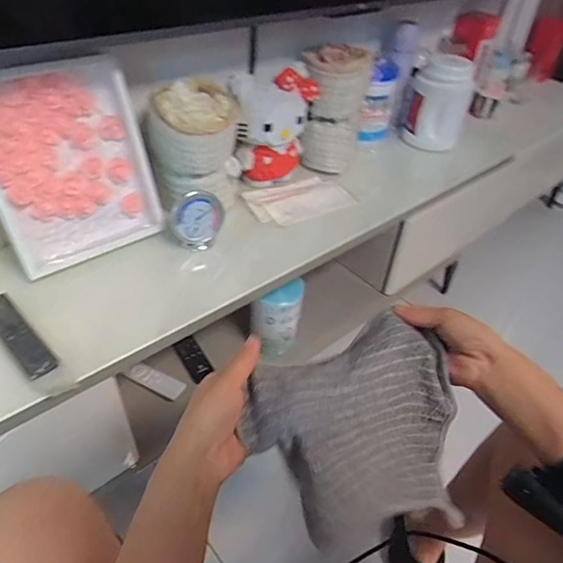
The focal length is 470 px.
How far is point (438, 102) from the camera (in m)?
1.048
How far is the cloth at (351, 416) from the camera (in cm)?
44.8
